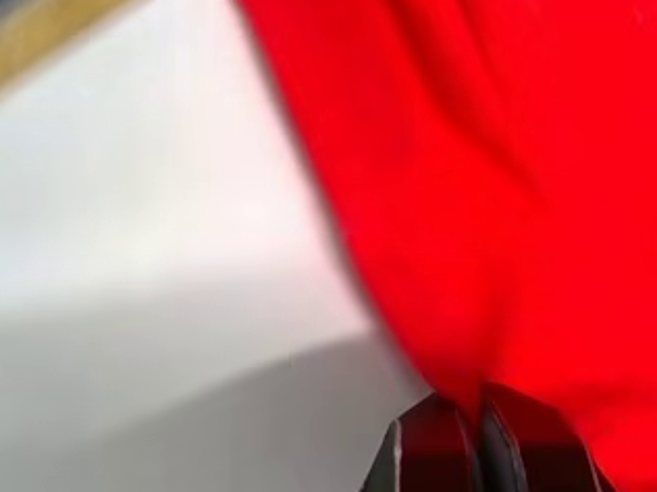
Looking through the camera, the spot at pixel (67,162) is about nine centimetres away.
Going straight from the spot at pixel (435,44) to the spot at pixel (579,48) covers two centimetres.
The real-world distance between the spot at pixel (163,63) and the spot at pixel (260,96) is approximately one centimetre.
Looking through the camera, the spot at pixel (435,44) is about ten centimetres away.
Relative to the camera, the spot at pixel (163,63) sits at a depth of nine centimetres.
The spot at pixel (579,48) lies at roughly eleven centimetres from the camera.
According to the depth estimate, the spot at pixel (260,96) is nine centimetres from the camera.
